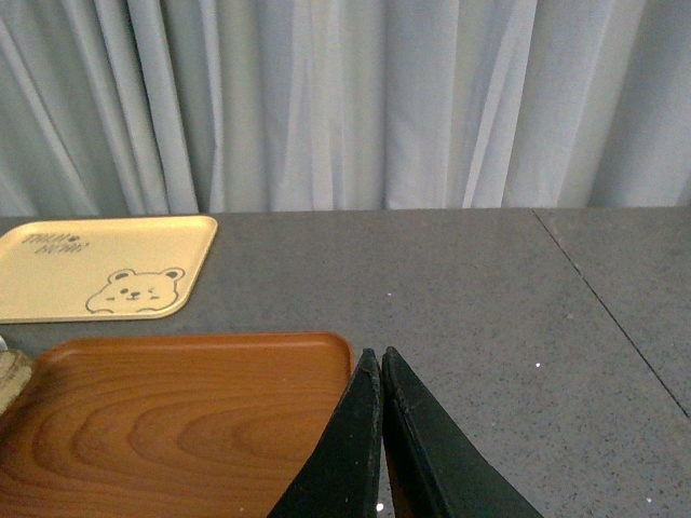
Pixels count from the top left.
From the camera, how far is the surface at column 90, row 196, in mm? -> 684 millimetres or so.
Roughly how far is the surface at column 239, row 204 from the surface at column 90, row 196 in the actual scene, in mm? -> I get 238 millimetres.
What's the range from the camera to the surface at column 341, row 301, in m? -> The camera is 0.496 metres from the surface at column 341, row 301.
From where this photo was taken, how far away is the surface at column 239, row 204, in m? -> Around 0.694 metres.
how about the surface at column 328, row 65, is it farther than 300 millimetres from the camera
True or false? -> True
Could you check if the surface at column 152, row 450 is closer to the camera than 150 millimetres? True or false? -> False
